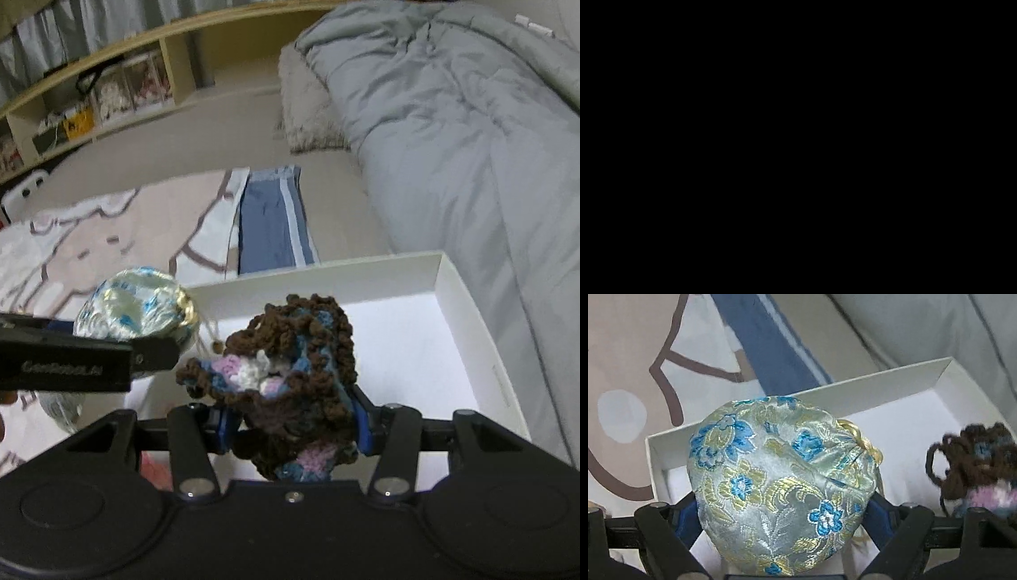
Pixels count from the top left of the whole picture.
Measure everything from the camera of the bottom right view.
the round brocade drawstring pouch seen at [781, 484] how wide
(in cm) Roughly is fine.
Close to 8 centimetres.
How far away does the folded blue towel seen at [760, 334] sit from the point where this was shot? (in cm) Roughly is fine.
The camera is 34 centimetres from the folded blue towel seen at [760, 334].
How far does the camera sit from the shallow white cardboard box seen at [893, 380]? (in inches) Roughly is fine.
Close to 11 inches.
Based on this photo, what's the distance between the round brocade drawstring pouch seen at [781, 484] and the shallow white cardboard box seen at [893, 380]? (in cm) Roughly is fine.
Just about 21 centimetres.
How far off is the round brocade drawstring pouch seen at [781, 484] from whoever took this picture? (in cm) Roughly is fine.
Looks like 11 centimetres.
